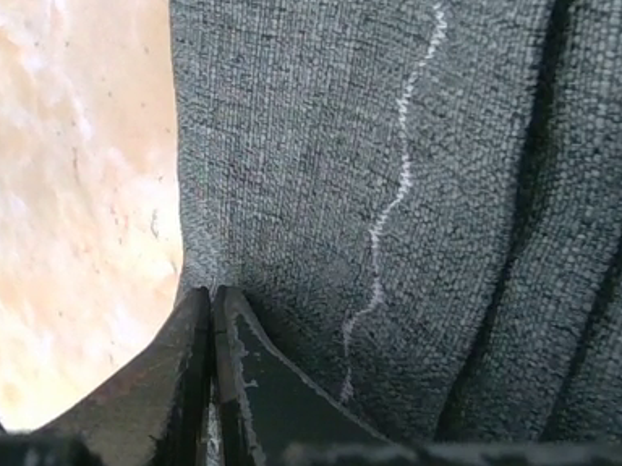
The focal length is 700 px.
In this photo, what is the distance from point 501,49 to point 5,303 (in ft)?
0.759

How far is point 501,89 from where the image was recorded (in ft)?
0.303

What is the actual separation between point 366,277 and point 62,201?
126 millimetres

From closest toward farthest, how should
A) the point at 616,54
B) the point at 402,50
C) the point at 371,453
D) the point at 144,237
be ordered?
1. the point at 371,453
2. the point at 616,54
3. the point at 402,50
4. the point at 144,237

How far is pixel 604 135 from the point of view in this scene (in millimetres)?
87

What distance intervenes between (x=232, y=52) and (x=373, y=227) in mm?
41

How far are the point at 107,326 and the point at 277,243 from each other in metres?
0.099

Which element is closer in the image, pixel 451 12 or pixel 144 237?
pixel 451 12

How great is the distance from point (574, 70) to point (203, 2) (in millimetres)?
69

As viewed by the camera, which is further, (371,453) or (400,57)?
(400,57)

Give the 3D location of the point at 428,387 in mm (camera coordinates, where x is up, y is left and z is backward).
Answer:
(-24, -18, -113)

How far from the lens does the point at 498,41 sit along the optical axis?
3.58 inches

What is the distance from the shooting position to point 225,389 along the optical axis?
0.091 m

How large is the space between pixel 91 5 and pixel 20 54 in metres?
0.047

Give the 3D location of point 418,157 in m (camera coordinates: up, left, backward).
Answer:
(0.011, -0.016, -0.106)

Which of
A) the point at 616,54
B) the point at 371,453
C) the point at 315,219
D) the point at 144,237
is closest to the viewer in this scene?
the point at 371,453

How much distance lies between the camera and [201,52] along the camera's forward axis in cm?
13.1

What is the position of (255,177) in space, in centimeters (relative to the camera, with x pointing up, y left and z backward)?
(1.1, 1.1, -13.2)

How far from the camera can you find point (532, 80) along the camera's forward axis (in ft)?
0.290

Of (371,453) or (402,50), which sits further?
(402,50)

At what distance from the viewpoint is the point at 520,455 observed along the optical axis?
0.115 ft

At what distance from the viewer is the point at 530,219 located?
0.096m

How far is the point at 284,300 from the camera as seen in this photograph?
0.135 m
